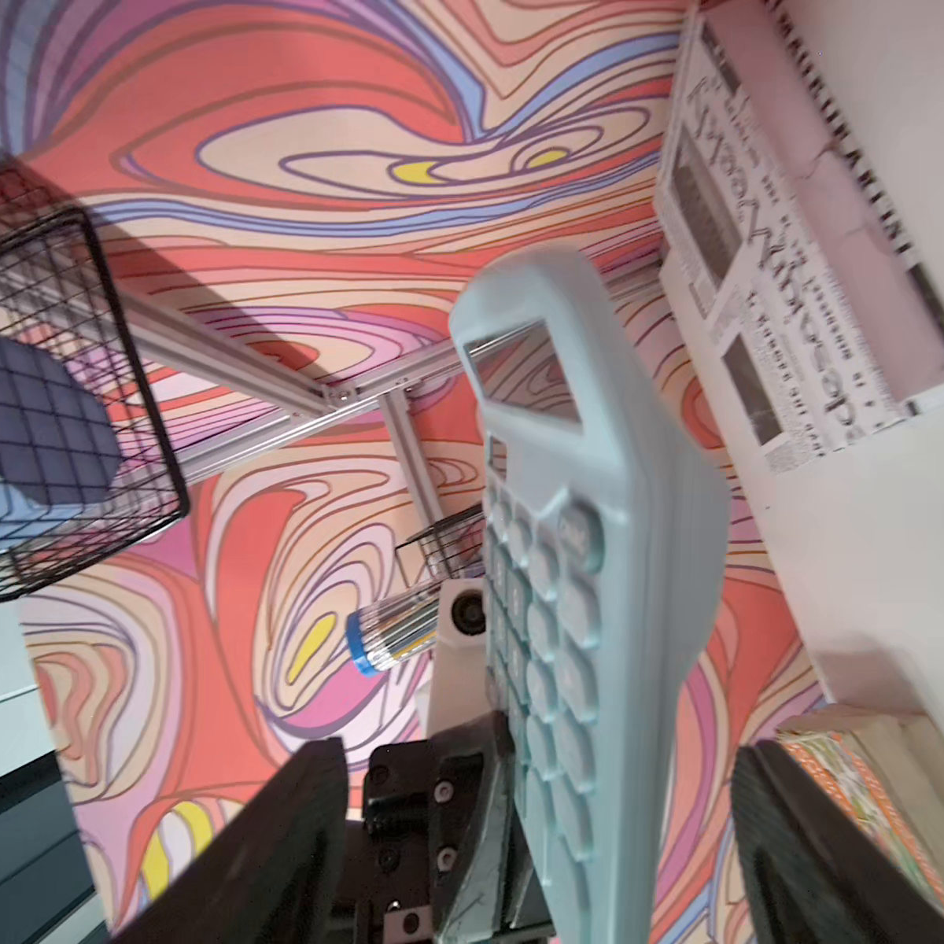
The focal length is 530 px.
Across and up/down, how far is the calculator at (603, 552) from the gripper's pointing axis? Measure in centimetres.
right 0.9 cm / up 3.2 cm
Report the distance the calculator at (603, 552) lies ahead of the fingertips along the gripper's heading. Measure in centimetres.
1.9 cm
